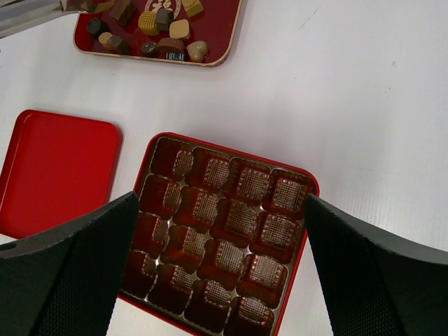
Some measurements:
forward distance from the gripper tips along the gripper's axis to the tray at column 213, row 26 - 28.9 cm
forward distance from the gripper tips along the gripper's axis to the red lid - 16.0 cm
the tray at column 213, row 26 left or right of hand - left
the red lid L/R of the fingertips - left
